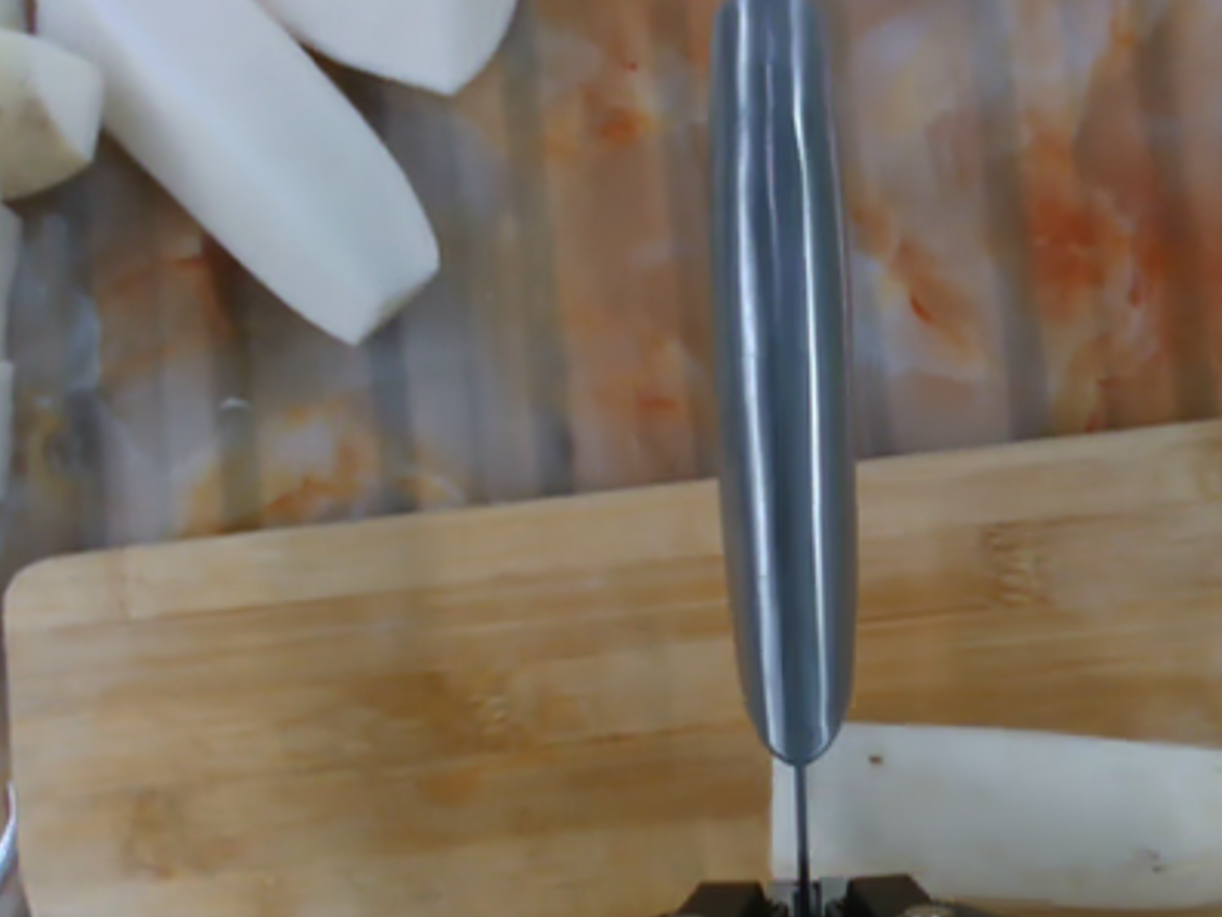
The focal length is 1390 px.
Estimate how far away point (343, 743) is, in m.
0.333
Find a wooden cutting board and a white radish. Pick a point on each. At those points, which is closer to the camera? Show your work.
Wooden cutting board: pixel (392, 758), depth: about 33.2 cm
White radish: pixel (1041, 820), depth: about 29.7 cm
Depths: 29.7 < 33.2
Answer: white radish
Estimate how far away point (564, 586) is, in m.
0.333
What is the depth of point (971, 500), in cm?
32.9
